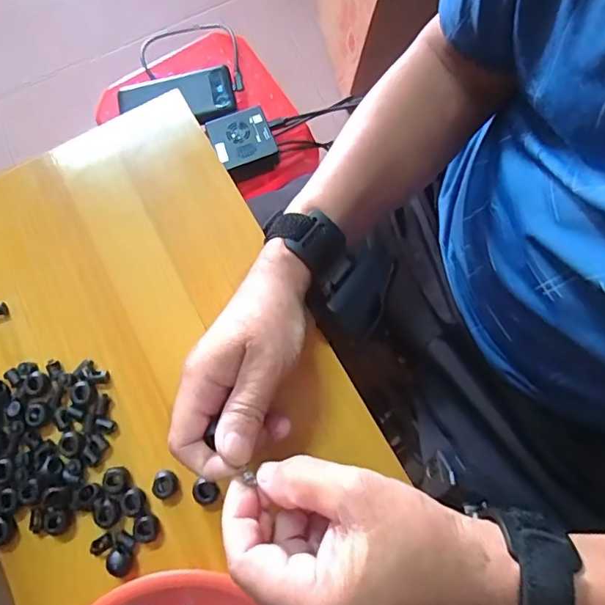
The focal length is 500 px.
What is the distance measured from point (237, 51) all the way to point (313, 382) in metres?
0.49

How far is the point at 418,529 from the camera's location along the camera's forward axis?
26.3 cm

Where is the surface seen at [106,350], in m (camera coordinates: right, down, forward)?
(-0.149, 0.035, 0.373)

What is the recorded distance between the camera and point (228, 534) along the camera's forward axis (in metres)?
0.27

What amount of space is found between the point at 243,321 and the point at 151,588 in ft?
0.57

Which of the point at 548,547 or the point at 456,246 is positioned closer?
the point at 548,547

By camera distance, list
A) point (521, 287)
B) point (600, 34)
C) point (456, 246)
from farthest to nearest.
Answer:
point (456, 246)
point (521, 287)
point (600, 34)

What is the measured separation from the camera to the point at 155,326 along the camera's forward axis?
0.38 metres

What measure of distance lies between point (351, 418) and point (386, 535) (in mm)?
127

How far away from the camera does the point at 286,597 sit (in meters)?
0.25

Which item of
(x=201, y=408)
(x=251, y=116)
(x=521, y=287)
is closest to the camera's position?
(x=201, y=408)

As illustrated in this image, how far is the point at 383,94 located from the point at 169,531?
34.4cm

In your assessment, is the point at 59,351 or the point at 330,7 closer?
the point at 59,351

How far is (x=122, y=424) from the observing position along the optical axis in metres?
0.37

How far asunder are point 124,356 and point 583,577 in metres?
0.30

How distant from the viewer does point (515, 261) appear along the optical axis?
1.120 feet

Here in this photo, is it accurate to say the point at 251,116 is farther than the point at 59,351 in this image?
Yes

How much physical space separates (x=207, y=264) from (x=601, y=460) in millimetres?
335

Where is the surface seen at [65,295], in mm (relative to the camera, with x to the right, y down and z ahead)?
(-185, -6, 377)

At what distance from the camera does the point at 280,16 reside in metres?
1.03

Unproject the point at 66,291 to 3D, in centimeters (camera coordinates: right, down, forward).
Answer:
(-18.5, -0.9, 37.8)

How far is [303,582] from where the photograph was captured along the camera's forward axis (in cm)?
25.3

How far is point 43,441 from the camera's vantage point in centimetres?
35.6
